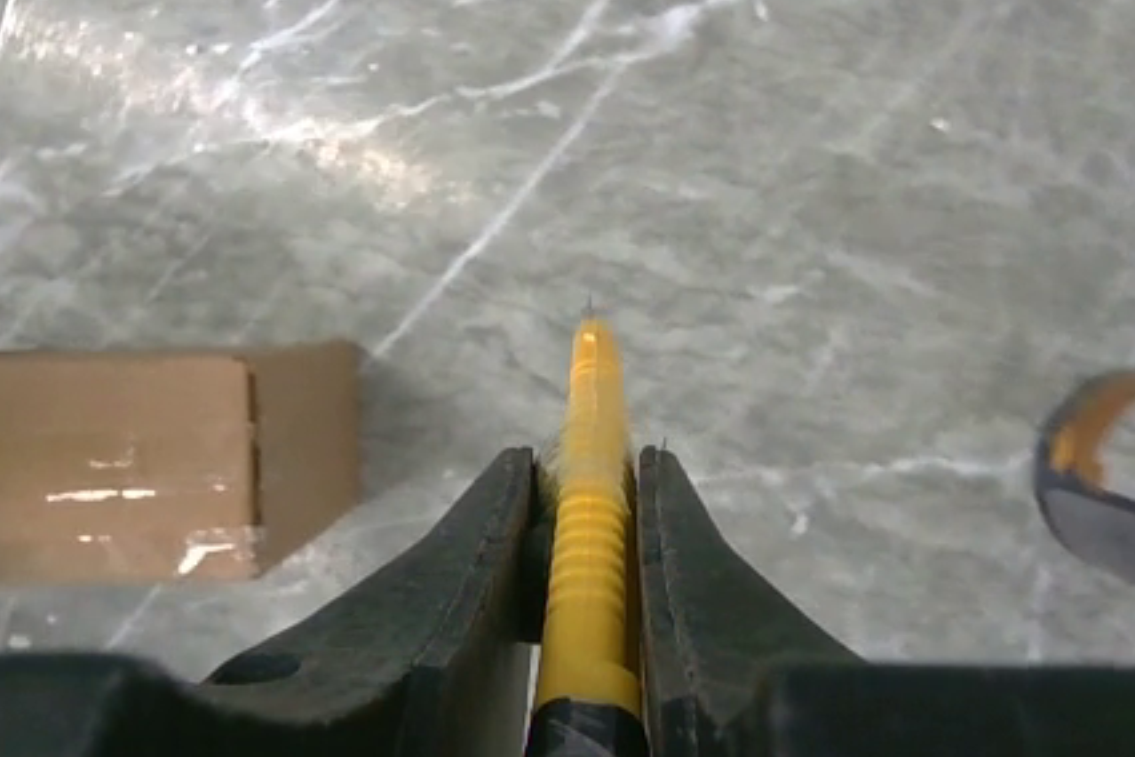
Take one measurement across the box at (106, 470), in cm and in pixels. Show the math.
True span ≈ 6.2 cm
Edges: (103, 353), (109, 582)
Apparent span = √((109 − 103)² + (582 − 353)²) = 229 px
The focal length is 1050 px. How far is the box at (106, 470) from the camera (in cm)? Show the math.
Depth = focal length × true span / apparent span = 1050 × 6.2 / 229 = 28.4 cm
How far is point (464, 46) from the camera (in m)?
0.379
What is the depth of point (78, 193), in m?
0.381
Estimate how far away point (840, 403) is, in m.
0.381
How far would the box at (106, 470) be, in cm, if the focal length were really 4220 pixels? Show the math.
Depth = focal length × true span / apparent span = 4220 × 6.2 / 229 = 114.3 cm
